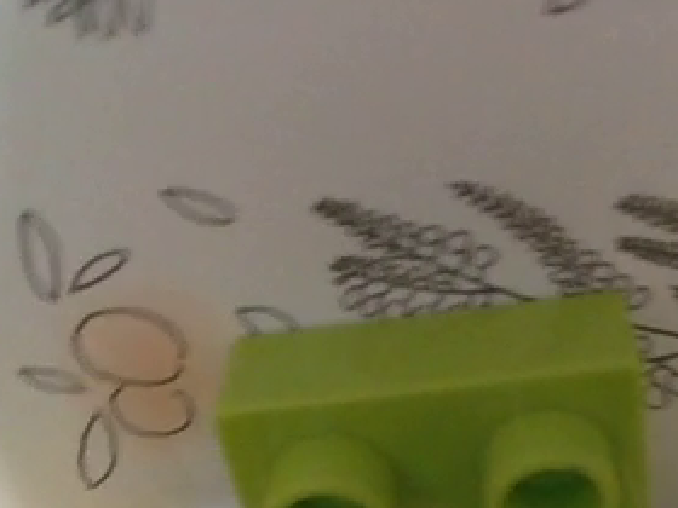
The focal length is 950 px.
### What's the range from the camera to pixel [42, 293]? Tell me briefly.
I'd estimate 7.6 centimetres.

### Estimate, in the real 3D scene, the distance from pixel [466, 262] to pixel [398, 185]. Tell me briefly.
About 0.8 centimetres.

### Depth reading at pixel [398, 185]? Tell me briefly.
Roughly 6.9 centimetres.

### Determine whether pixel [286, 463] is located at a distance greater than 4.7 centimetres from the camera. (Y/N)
Y.

